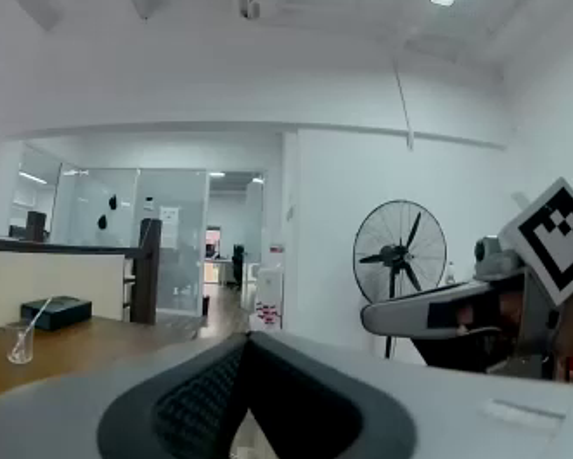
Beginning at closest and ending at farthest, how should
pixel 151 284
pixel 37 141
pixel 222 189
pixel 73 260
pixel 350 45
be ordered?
pixel 73 260 < pixel 151 284 < pixel 350 45 < pixel 37 141 < pixel 222 189

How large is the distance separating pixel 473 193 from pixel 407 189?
29.58 inches

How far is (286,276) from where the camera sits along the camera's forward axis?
9.706 feet

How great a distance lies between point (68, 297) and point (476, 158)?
334.0 centimetres

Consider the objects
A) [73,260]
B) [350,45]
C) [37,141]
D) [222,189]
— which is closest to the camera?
[73,260]

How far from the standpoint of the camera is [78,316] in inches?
30.89

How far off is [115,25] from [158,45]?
761mm

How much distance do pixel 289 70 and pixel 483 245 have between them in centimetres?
245.8

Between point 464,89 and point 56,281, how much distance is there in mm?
3692

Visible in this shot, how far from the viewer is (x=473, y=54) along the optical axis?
2.352 meters

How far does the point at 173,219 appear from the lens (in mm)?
3944

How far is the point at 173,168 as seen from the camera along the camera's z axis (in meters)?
3.962

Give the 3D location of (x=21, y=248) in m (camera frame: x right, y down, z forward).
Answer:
(-0.914, 0.089, 0.645)

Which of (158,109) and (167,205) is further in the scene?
(167,205)

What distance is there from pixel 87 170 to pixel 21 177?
1246 millimetres

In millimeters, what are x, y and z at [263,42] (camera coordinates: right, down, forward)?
(-177, -1820, 2174)

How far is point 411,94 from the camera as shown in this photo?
2263mm

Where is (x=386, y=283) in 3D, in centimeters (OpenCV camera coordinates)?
(73.6, 39.6, 188.1)

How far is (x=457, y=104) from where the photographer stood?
2322 mm

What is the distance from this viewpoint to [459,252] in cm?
222.8

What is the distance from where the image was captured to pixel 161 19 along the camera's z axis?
209.5cm

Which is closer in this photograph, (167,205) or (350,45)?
(350,45)

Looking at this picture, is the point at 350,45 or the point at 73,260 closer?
the point at 73,260
